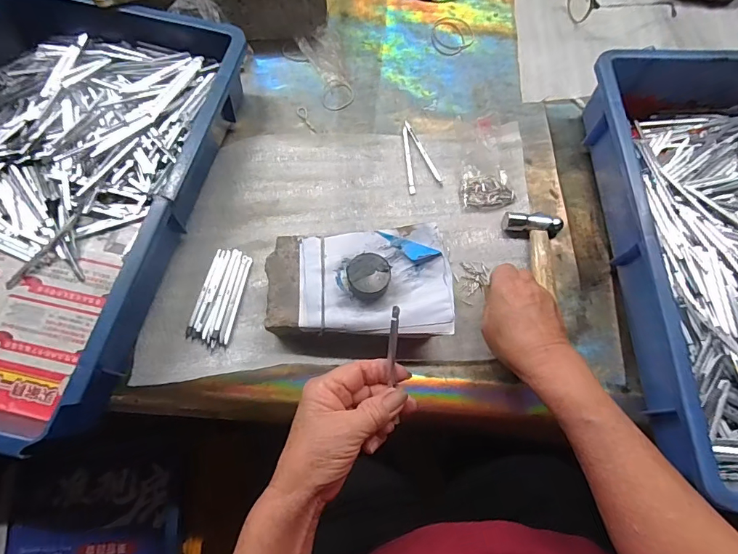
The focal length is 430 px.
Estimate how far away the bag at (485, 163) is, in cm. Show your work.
Endpoints: (472, 121), (490, 211)
Physical size ≈ 10.2 cm
Size in the image = √((490 − 472)² + (211 − 121)²) = 92 px
Distance from the camera = focal length × physical size / size in the image = 430 × 10.2 / 92 = 47.7 cm
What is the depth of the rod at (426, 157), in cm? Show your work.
Endpoints: (404, 121), (442, 185)
Physical size ≈ 8.5 cm
Size in the image = √((442 − 404)² + (185 − 121)²) = 74 px
Distance from the camera = focal length × physical size / size in the image = 430 × 8.5 / 74 = 49.4 cm
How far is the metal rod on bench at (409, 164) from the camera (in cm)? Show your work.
Endpoints: (403, 127), (412, 195)
Physical size ≈ 7.8 cm
Size in the image = √((412 − 403)² + (195 − 127)²) = 69 px
Distance from the camera = focal length × physical size / size in the image = 430 × 7.8 / 69 = 48.6 cm
